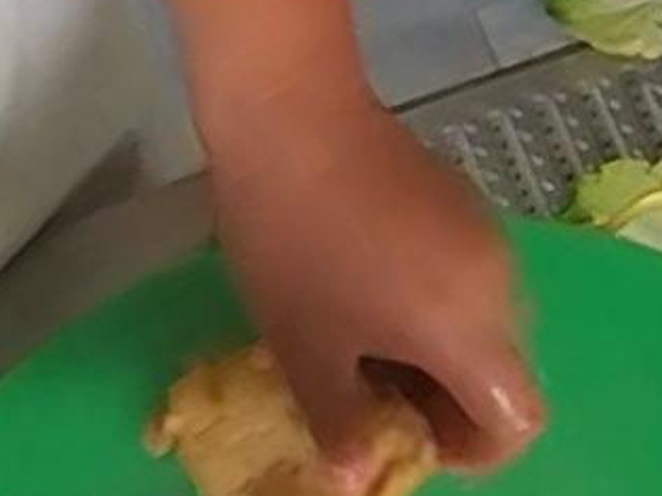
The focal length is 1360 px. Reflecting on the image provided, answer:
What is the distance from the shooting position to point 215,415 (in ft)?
1.409

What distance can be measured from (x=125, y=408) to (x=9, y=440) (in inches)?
1.57

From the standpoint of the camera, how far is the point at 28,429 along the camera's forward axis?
0.467 metres

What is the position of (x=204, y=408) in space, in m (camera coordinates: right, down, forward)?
(-0.040, 0.051, 0.429)

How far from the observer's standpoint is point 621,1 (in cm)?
143.1

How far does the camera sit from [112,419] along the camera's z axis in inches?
18.50

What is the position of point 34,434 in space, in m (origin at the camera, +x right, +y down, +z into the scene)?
(-0.101, 0.064, 0.467)

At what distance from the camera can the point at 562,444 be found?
1.420ft

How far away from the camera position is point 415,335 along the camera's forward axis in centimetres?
37.4

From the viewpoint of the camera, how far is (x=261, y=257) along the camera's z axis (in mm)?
387

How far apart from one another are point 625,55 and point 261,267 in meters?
1.105

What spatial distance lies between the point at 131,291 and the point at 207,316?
0.029 meters

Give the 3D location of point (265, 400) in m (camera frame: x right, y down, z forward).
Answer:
(-0.021, 0.049, 0.435)

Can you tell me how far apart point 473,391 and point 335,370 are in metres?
0.043

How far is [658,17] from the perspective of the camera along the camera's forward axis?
143.2 cm

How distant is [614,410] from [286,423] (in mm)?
106

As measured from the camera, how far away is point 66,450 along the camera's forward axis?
465 millimetres
